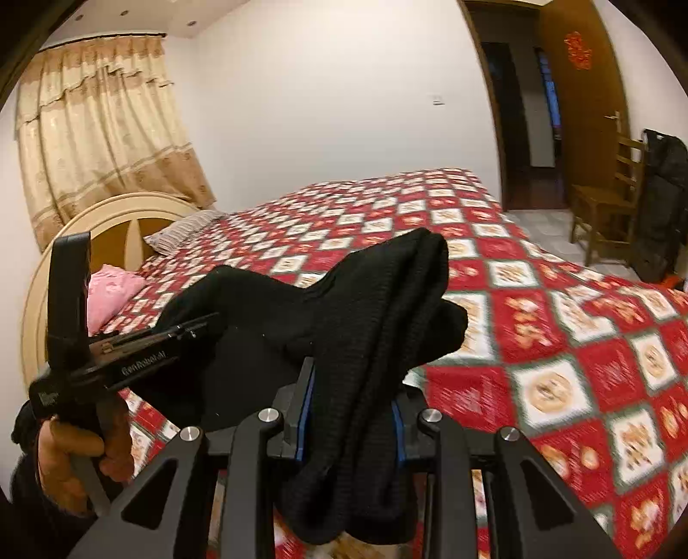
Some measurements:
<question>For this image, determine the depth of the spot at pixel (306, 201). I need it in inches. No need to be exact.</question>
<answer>50</answer>
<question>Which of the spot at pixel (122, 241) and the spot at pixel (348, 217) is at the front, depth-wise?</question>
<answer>spot at pixel (348, 217)</answer>
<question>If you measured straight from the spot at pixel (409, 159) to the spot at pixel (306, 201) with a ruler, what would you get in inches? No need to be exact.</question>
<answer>45</answer>
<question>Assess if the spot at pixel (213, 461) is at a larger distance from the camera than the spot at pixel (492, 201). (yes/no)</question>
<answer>no</answer>
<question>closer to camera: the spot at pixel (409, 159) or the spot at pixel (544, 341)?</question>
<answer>spot at pixel (544, 341)</answer>
